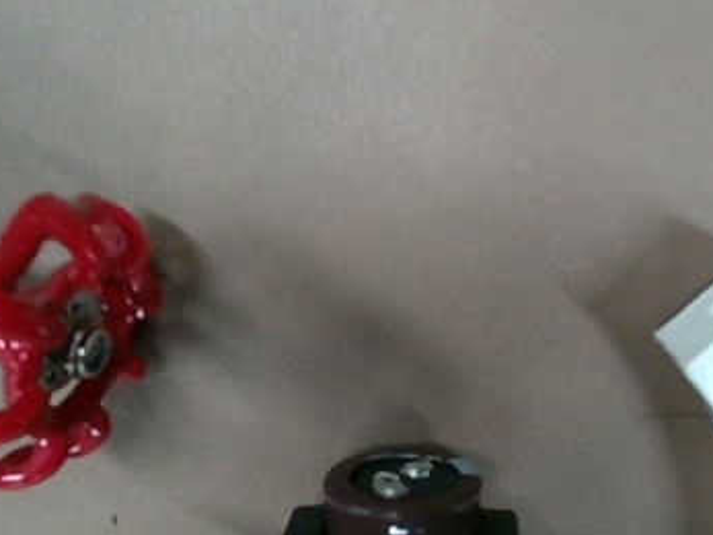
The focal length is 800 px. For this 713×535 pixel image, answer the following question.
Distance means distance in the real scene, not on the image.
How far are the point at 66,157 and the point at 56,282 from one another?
0.040 metres

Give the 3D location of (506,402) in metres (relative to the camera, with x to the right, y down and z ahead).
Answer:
(0.031, 0.028, 0.163)

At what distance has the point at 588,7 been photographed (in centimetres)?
15.0

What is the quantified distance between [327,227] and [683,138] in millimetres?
73

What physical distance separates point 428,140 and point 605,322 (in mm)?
51

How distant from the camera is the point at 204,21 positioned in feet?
0.518

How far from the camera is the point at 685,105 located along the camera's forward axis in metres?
0.151

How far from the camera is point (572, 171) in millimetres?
155

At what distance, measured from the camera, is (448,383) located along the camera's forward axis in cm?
16.4

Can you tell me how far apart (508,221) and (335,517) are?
6.5cm

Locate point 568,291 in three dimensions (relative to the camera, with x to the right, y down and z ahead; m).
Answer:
(0.043, 0.005, 0.158)

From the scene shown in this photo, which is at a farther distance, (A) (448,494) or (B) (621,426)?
(B) (621,426)

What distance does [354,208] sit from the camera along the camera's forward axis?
16.0cm

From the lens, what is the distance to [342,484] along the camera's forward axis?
14.8cm

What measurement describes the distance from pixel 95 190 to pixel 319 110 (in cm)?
4.7

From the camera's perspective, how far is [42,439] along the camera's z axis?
0.450 ft

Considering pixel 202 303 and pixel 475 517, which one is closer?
pixel 475 517

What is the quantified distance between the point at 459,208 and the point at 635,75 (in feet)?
0.142

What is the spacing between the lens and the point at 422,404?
16.5cm

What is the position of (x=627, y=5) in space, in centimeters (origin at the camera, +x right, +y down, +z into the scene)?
(5.2, -5.1, 14.9)

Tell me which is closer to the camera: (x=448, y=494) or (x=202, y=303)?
(x=448, y=494)
